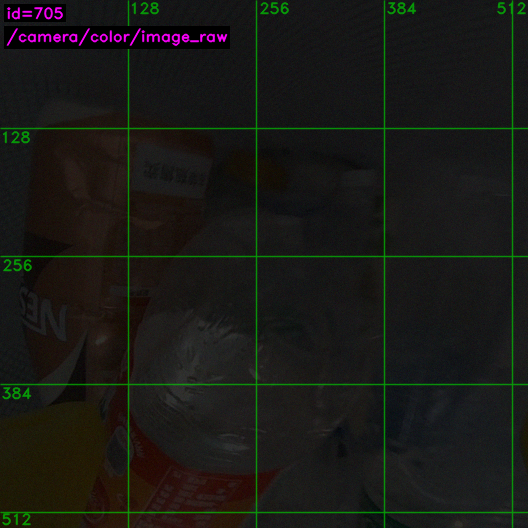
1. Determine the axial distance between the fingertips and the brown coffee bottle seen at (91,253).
0.048 m
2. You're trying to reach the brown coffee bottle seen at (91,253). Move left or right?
Left
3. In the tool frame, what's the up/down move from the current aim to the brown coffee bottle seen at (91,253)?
0.019 m up
